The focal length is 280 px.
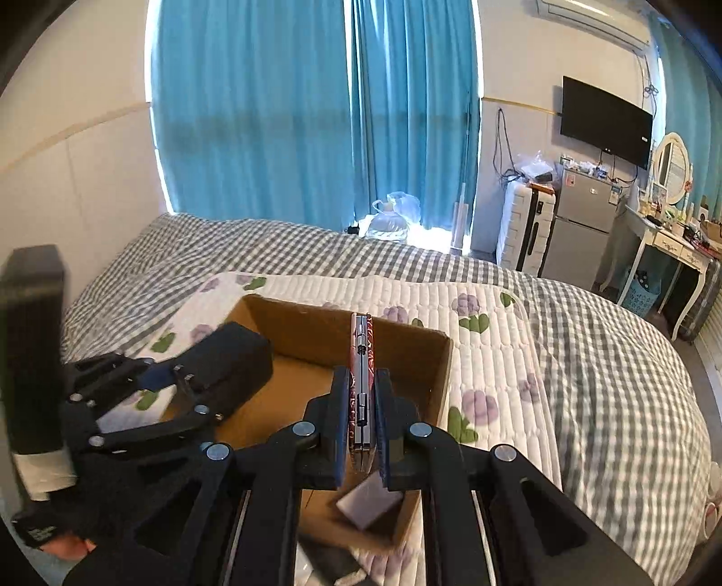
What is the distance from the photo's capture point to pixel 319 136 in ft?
4.90

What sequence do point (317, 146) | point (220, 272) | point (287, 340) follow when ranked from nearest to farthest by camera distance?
point (287, 340)
point (220, 272)
point (317, 146)

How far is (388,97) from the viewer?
64.48 inches

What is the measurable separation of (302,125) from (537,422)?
5.438ft

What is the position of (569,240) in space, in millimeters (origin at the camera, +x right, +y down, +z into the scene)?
(1220, -368, 1263)

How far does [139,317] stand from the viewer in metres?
0.34

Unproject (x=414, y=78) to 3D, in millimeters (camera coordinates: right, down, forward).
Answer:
(384, -1606, 1480)

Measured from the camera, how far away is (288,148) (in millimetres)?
1291

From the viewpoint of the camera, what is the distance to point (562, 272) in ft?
4.56

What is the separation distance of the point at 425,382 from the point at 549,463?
167 millimetres

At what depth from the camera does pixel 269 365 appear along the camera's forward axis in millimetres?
181

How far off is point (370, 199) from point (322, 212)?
22.03 inches

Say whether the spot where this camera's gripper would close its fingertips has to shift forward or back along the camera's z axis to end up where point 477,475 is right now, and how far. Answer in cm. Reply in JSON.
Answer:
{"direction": "back", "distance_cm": 6.9}

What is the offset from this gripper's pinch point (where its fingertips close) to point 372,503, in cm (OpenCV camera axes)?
(0.9, 14.9, 7.9)

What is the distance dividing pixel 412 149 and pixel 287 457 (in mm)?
2154

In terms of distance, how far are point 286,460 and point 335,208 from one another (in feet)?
6.53

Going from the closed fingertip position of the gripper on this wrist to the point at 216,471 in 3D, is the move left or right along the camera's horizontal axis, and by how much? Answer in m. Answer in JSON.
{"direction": "left", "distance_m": 0.038}

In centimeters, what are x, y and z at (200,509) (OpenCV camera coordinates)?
(-3.6, 4.6, 4.1)

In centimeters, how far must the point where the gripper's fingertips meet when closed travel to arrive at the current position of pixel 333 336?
15.2

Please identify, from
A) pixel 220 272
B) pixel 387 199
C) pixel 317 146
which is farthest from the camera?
pixel 387 199

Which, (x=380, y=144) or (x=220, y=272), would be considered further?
(x=380, y=144)

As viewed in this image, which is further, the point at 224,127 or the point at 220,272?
the point at 224,127

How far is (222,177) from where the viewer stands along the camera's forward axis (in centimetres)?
103.3

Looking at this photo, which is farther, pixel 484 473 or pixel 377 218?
pixel 377 218

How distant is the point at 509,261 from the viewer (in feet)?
4.96

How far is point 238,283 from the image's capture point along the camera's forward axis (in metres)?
0.46

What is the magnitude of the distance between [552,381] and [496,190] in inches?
70.45
